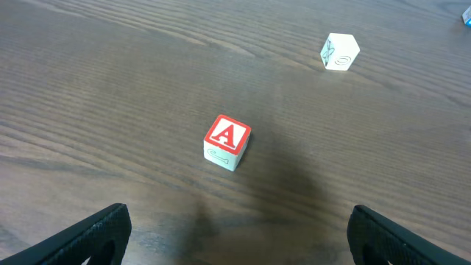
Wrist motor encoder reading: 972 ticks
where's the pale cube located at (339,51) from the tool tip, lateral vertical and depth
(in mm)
117 right / 36 up / 214 forward
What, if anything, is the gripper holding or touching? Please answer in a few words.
Nothing; the gripper is empty.
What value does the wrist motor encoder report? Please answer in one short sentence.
The wrist motor encoder reports 972 ticks.
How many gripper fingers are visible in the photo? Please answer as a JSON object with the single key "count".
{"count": 2}
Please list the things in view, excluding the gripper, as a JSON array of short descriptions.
["cube with a red top face bearing the letter A", "white cube", "partly visible blue object at the top right corner", "brown wooden surface"]
